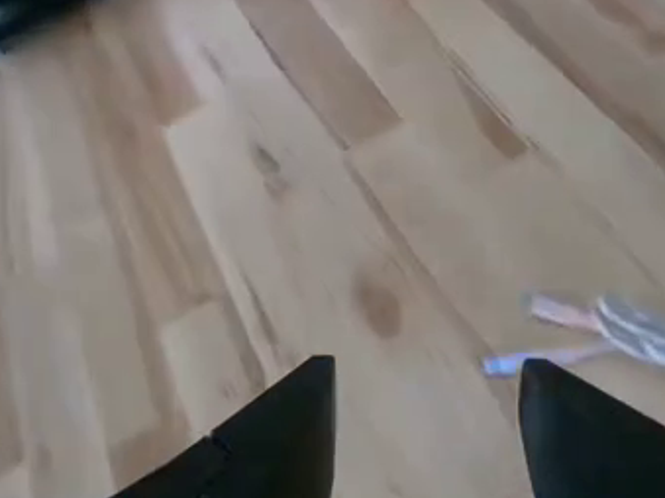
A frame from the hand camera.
[request] From where the camera stands, is the spot at pixel (x=507, y=26) or the spot at pixel (x=330, y=4) closer?
[reply] spot at pixel (x=507, y=26)
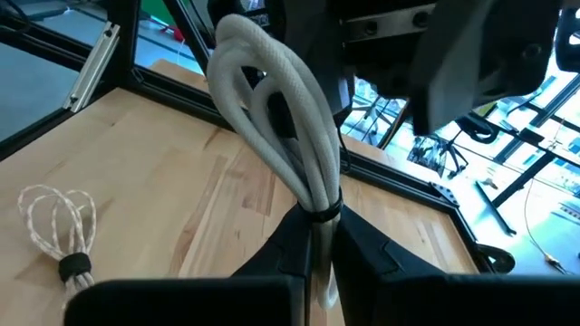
[request] From where the camera stands, is the spot at pixel (x=52, y=150) or the spot at pixel (x=187, y=75) closer?
[reply] spot at pixel (x=52, y=150)
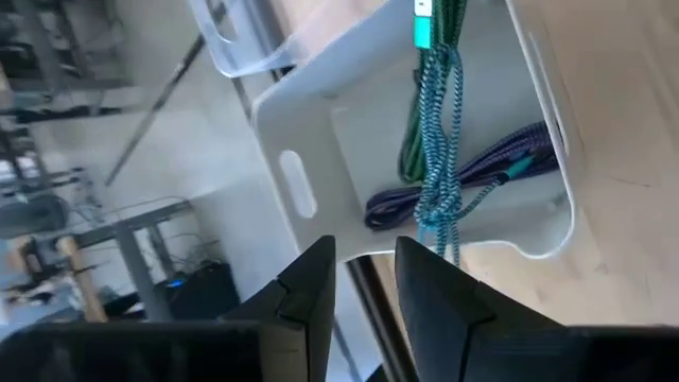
[request] From where the camera stands, is the spot at pixel (x=315, y=349) or the spot at pixel (x=86, y=315) closer?
[reply] spot at pixel (x=315, y=349)
